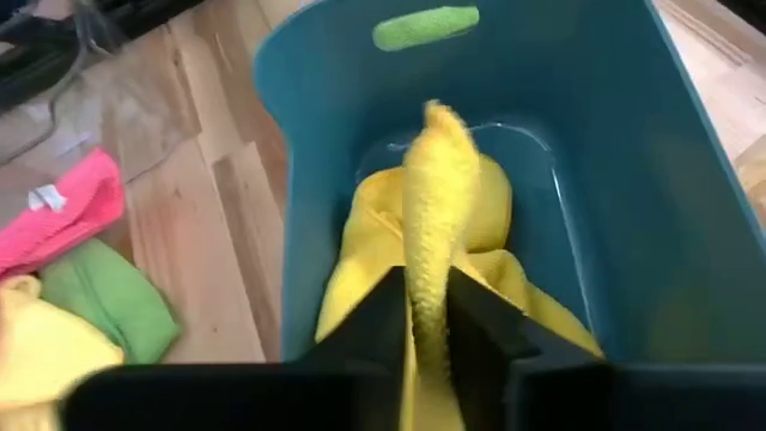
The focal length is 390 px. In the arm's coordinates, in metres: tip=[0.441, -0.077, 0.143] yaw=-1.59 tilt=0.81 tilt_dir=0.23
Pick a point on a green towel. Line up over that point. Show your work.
Green towel: at (93, 285)
Going straight down, the gripper lands at: (428, 282)
Offset right in the picture ≈ -0.279 m
Offset up in the picture ≈ 0.045 m
Picture right, in the arm's axes = (cos(yaw), sin(yaw)) = (cos(-1.59), sin(-1.59)) = (-0.019, -1.000)
Picture up, in the arm's axes = (-sin(yaw), cos(yaw)) = (1.000, -0.019)
Move = offset right × picture right + offset up × picture up = -0.279 × (-0.019, -1.000) + 0.045 × (1.000, -0.019) = (0.050, 0.278) m
Goal = tip + move = (0.441, -0.077) + (0.050, 0.278) = (0.491, 0.201) m
Length of the move = √(0.050² + 0.278²) = 0.282 m
Lined up before the move (within 0.02 m)? 0.282 ≥ 0.02, so no
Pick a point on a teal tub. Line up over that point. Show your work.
Teal tub: at (563, 79)
Going straight down, the gripper lands at: (428, 282)
Offset right in the picture ≈ 0.070 m
Offset up in the picture ≈ 0.138 m
Picture right, in the arm's axes = (cos(yaw), sin(yaw)) = (cos(-1.59), sin(-1.59)) = (-0.019, -1.000)
Picture up, in the arm's axes = (-sin(yaw), cos(yaw)) = (1.000, -0.019)
Move = offset right × picture right + offset up × picture up = 0.070 × (-0.019, -1.000) + 0.138 × (1.000, -0.019) = (0.137, -0.073) m
Goal = tip + move = (0.441, -0.077) + (0.137, -0.073) = (0.578, -0.150) m
Length of the move = √(0.137² + (-0.073)²) = 0.155 m
Lined up before the move (within 0.02 m)? 0.155 ≥ 0.02, so no
